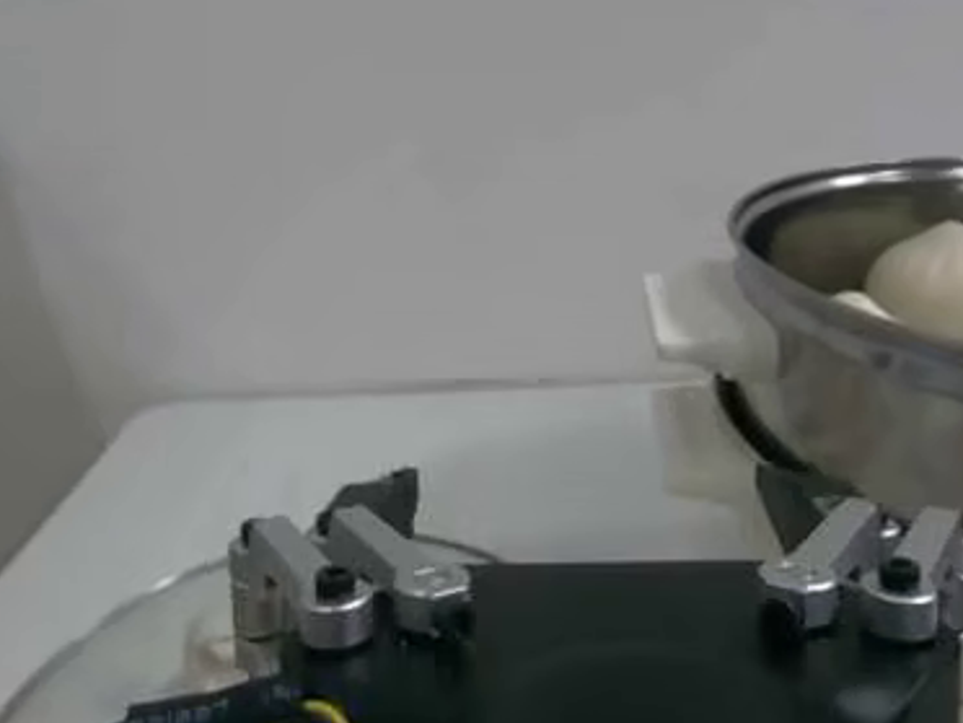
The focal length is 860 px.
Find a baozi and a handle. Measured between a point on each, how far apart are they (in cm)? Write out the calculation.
Baozi: pixel (943, 278), depth ≈ 40.8 cm
Handle: pixel (713, 335), depth ≈ 31.9 cm
Gap in the image plane ≈ 13.1 cm
Depth gap = 40.8 - 31.9 = 8.9 cm
Total distance = √(gap in the image plane² + depth gap²) = √(13.1² + 8.9²) = 15.8 cm
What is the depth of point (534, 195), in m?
0.662
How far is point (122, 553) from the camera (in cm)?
52.0
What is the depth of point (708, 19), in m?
0.619
